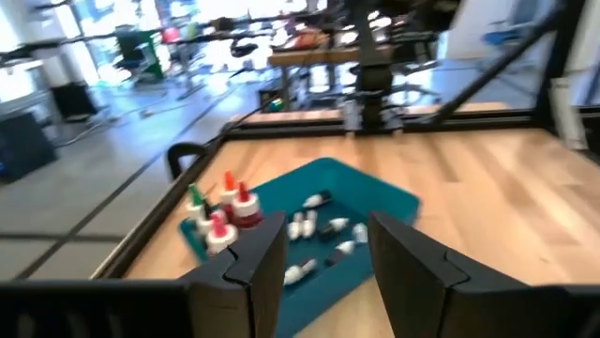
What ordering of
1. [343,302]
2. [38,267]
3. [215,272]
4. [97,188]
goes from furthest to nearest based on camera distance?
1. [97,188]
2. [38,267]
3. [343,302]
4. [215,272]

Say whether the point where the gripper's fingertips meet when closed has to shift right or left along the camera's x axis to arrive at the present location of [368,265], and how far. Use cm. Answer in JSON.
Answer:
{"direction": "right", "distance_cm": 6.4}

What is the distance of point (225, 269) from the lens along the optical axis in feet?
0.209

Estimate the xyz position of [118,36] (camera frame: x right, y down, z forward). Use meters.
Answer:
(-2.490, -1.842, 4.082)

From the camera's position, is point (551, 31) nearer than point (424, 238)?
No

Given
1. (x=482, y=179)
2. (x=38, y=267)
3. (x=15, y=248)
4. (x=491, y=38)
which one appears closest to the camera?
(x=482, y=179)

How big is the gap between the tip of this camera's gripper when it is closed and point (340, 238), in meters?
0.317

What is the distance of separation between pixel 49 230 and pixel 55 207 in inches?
11.82

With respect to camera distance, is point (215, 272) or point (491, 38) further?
point (491, 38)

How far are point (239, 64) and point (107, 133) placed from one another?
6.462 feet

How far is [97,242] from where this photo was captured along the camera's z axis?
178.6cm

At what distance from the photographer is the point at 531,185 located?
48.5 centimetres

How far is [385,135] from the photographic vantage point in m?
0.704

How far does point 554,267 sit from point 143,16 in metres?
4.933

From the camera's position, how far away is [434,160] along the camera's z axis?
0.584 m

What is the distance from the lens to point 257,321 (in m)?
0.065

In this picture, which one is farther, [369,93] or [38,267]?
[38,267]

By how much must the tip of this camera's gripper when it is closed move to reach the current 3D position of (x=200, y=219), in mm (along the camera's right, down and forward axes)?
(-121, 32, 221)

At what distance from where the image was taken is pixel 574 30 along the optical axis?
0.564 m

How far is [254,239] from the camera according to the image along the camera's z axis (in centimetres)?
7.9

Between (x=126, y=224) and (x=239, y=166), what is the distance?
1661 millimetres

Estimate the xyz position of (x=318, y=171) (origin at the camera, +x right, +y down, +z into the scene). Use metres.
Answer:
(0.026, -0.001, 0.489)

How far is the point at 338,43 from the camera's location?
6.229 ft

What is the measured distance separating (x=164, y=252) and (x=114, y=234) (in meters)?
1.727

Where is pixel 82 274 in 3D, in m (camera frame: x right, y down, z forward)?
(-1.148, 0.535, 1.567)

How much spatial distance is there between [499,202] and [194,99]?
4.410 meters

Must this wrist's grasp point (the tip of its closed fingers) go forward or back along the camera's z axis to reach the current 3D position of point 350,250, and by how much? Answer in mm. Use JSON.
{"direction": "forward", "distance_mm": 266}
